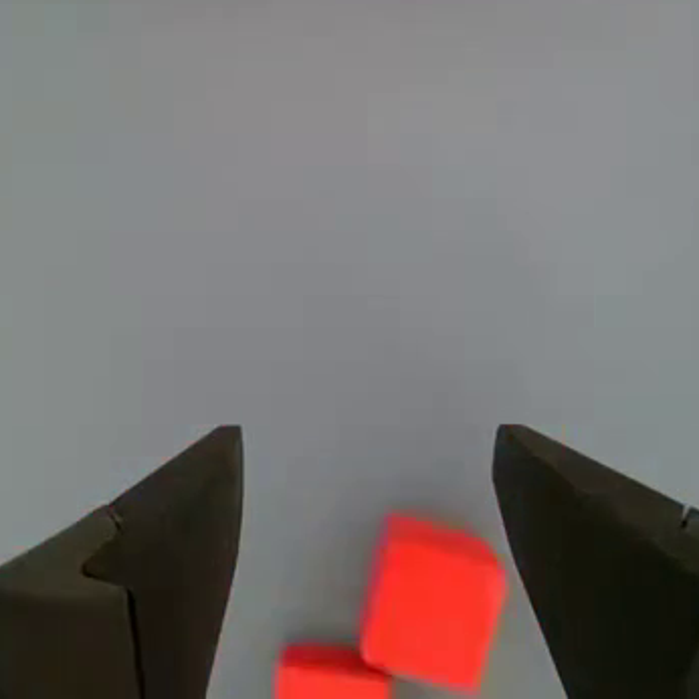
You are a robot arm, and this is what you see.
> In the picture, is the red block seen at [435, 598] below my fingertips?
yes
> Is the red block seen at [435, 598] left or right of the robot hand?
right
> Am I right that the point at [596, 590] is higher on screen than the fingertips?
no
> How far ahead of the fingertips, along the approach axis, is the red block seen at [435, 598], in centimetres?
2.8 cm
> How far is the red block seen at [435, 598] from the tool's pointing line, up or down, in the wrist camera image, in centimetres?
down 5.7 cm
